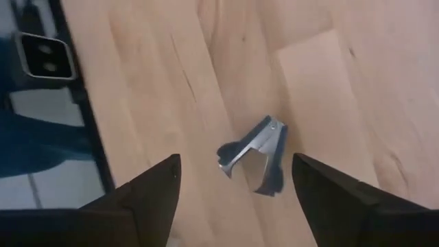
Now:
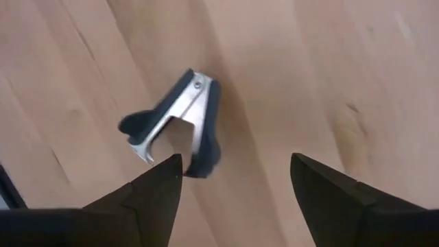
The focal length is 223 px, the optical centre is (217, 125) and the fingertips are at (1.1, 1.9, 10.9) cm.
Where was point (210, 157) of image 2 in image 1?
[277, 181]
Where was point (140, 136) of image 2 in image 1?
[228, 159]
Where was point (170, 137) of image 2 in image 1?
[245, 162]
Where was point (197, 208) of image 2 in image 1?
[259, 222]
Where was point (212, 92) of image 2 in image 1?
[283, 134]
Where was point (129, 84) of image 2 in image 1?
[218, 119]
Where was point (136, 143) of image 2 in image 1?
[224, 164]
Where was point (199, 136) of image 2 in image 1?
[271, 165]
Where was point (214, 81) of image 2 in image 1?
[285, 126]
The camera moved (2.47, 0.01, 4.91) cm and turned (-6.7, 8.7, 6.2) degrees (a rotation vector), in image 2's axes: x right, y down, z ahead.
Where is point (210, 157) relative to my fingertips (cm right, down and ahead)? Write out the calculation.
Match in image 1: (277, 181)
Lens distortion: small
Without the rotation = (277, 181) rotated by (6.7, -8.7, -6.2) degrees = (245, 148)
Shift in x = 245 - 210 = 35 px
Pixels from centre = 245 - 217 = 28 px
Depth = (focal length * move right - pixels from centre * move ahead) / shift = (223 * 2.47 - 28 * 4.91) / 35 = (550.81 - 137.48) / 35 = 413.33 / 35 = 11.8 cm
Right of the camera = (x - centre x) * depth / focal length = (210 - 217) * 11.8 / 223 = -0.4 cm
Down from the camera = (y - centre y) * depth / focal length = (157 - 125) * 11.8 / 223 = 1.7 cm
From the fingertips = (right, down, depth) - fingertips = (-0.4, 1.7, 11.8) - (1.1, 1.9, 10.9) = (-1.5, -0.2, 0.9) cm
If I closed now, would that point be between the fingertips? maybe
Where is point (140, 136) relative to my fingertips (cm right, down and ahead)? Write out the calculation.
Match in image 1: (228, 159)
Lens distortion: small
Without the rotation = (228, 159) rotated by (6.7, -8.7, -6.2) degrees = (196, 133)
Shift in x = 196 - 140 = 56 px
Pixels from centre = 196 - 217 = -21 px
Depth = (focal length * move right - pixels from centre * move ahead) / shift = (223 * 2.47 - (-21) * 4.91) / 56 = (550.81 - (-103.11)) / 56 = 653.92 / 56 = 11.7 cm
Right of the camera = (x - centre x) * depth / focal length = (140 - 217) * 11.7 / 223 = -4.0 cm
Down from the camera = (y - centre y) * depth / focal length = (136 - 125) * 11.7 / 223 = 0.6 cm
From the fingertips = (right, down, depth) - fingertips = (-4.0, 0.6, 11.7) - (1.1, 1.9, 10.9) = (-5.1, -1.3, 0.8) cm
If I closed now, would that point be between the fingertips? no
